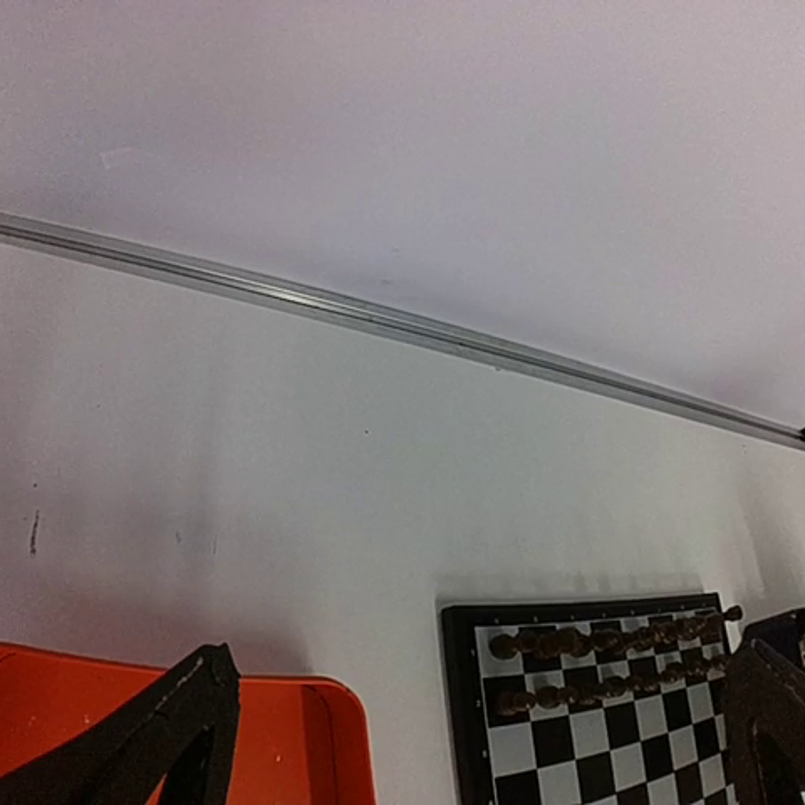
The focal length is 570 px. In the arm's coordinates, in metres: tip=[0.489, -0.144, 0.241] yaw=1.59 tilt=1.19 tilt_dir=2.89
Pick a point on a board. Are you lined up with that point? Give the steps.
Board: at (641, 747)
Spot straight below the gripper: (238, 722)
Offset right in the picture: about 0.273 m
Offset up in the picture: about -0.002 m
Picture right, in the arm's axes = (cos(yaw), sin(yaw)) = (cos(1.59), sin(1.59)) = (-0.019, 1.000)
Picture up, in the arm's axes = (-sin(yaw), cos(yaw)) = (-1.000, -0.019)
Move = offset right * picture right + offset up * picture up = 0.273 * (-0.019, 1.000) + (-0.002) * (-1.000, -0.019) = (-0.003, 0.273) m
New position = tip + move = (0.489, -0.144) + (-0.003, 0.273) = (0.486, 0.129) m
Length of the move = sqrt((-0.003)^2 + 0.273^2) = 0.273 m
Lined up (within 0.02 m)? 0.273 >= 0.02, so no
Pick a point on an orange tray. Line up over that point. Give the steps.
Orange tray: at (31, 700)
Spot straight below the gripper: (238, 722)
Offset right in the picture: about -0.106 m
Offset up in the picture: about -0.017 m, after correcting for the viewing angle (in raw pixels, the point is above the landing spot)
Picture right, in the arm's axes = (cos(yaw), sin(yaw)) = (cos(1.59), sin(1.59)) = (-0.019, 1.000)
Picture up, in the arm's axes = (-sin(yaw), cos(yaw)) = (-1.000, -0.019)
Move = offset right * picture right + offset up * picture up = -0.106 * (-0.019, 1.000) + (-0.017) * (-1.000, -0.019) = (0.019, -0.106) m
New position = tip + move = (0.489, -0.144) + (0.019, -0.106) = (0.508, -0.250) m
Length of the move = sqrt(0.019^2 + (-0.106)^2) = 0.108 m
Lined up already (within 0.02 m)? 0.108 >= 0.02, so no
